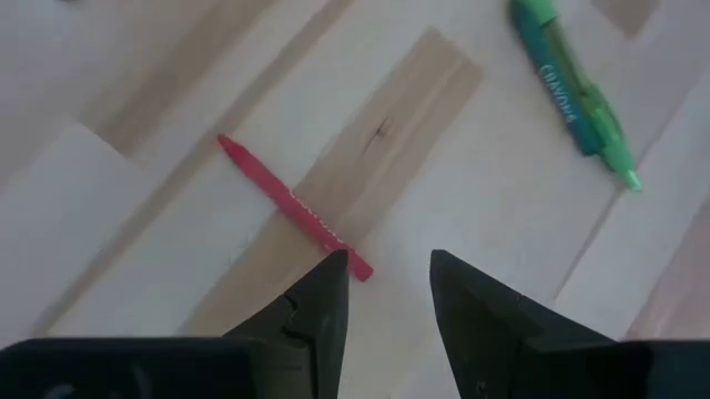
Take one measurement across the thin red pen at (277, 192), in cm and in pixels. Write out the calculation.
Real span ≈ 9.0 cm
Opposite edges: (217, 136), (369, 279)
Apparent span = √((369 - 217)² + (279 - 136)²) = 209 px
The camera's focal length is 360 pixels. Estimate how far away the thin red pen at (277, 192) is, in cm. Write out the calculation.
Depth = focal length · real span / apparent span = 360 · 9.0 / 209 = 15.5 cm
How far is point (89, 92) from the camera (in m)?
0.147
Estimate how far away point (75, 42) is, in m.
0.148
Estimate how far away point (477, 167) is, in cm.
17.5
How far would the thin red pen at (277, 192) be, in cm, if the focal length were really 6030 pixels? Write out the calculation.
Depth = focal length · real span / apparent span = 6030 · 9.0 / 209 = 259.7 cm
